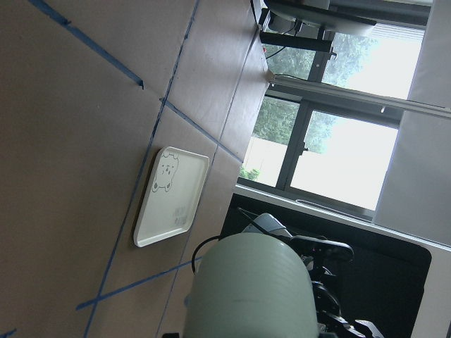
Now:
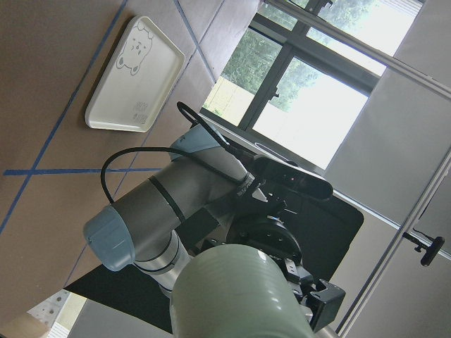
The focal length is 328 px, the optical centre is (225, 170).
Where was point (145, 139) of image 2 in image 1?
[188, 235]
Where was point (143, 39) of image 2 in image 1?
[170, 161]
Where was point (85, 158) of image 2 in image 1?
[140, 271]
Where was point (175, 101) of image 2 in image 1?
[209, 193]
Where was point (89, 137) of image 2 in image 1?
[141, 254]
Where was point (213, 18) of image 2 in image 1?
[227, 116]
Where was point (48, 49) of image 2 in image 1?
[98, 204]
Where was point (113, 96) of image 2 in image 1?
[154, 214]
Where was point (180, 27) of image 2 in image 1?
[198, 137]
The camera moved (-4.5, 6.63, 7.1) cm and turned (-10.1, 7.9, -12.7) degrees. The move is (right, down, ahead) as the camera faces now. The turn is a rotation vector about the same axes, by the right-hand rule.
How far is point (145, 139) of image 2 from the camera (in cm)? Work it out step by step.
In image 1: (188, 235)
Lens distortion: small
Without the rotation = (188, 235) rotated by (10.1, -7.9, 12.7) degrees = (135, 163)
Parallax in y = 163 - 139 = 24 px
Pixels from centre = 163 - 170 = -7 px
Depth = (focal length · move down - pixels from centre · move ahead) / parallax = (328 · 6.63 - (-7) · 7.1) / 24 = (2174.64 - (-49.7)) / 24 = 2224.34 / 24 = 92.7 cm
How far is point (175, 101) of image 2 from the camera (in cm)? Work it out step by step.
In image 1: (209, 193)
Lens distortion: small
Without the rotation = (209, 193) rotated by (10.1, -7.9, 12.7) degrees = (165, 126)
Parallax in y = 126 - 101 = 25 px
Pixels from centre = 126 - 170 = -44 px
Depth = (focal length · move down - pixels from centre · move ahead) / parallax = (328 · 6.63 - (-44) · 7.1) / 25 = (2174.64 - (-312.4)) / 25 = 2487.04 / 25 = 99.5 cm
